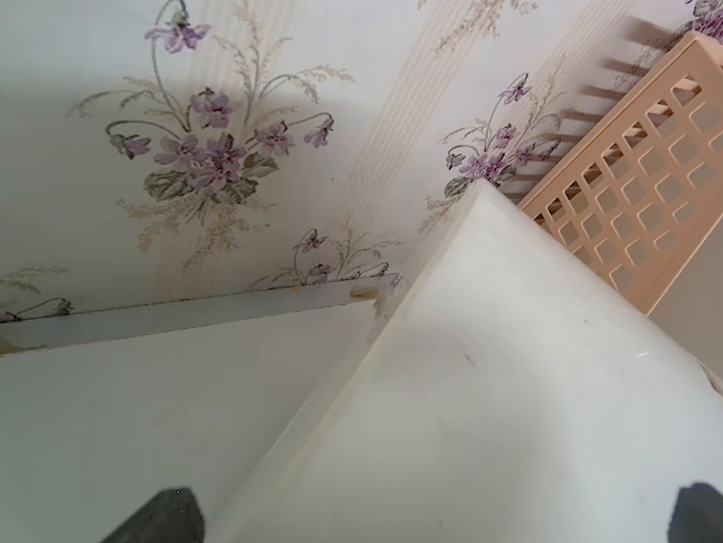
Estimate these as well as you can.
distance camera the surface at column 682, row 281
Report lengths in centimeters. Tell me briefly. About 33.4 cm from the camera.
From the camera, how far is the surface at column 15, row 107? Report lengths in centimeters. Answer in a sentence. I'd say 23.1 cm.
If I'm looking through this camera, how far away is the surface at column 563, row 75? Report lengths in centimeters. Answer in a sentence. It's roughly 32.4 cm from the lens.
